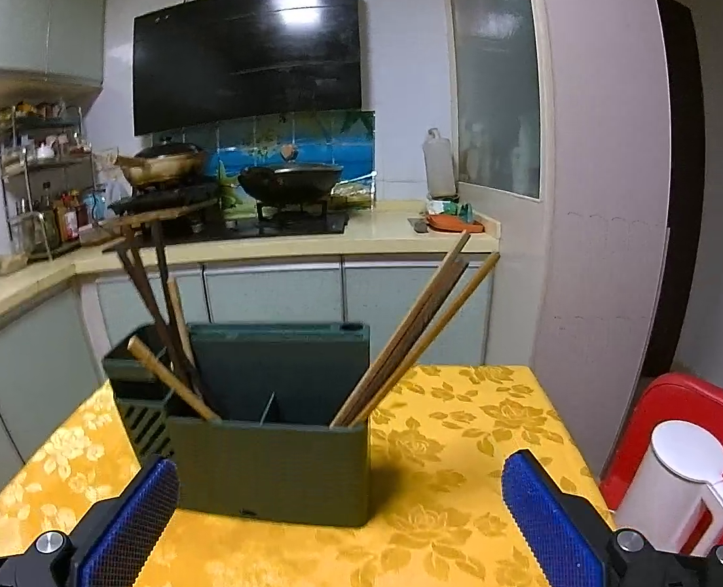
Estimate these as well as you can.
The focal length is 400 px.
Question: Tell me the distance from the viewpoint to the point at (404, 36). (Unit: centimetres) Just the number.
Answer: 129.4

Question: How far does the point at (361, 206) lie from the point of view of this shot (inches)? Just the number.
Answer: 59.0

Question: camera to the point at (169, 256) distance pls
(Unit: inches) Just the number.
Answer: 38.6

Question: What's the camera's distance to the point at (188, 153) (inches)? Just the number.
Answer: 44.6

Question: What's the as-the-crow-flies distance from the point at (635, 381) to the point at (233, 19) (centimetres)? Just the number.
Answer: 165.1

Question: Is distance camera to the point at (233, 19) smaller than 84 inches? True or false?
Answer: True.

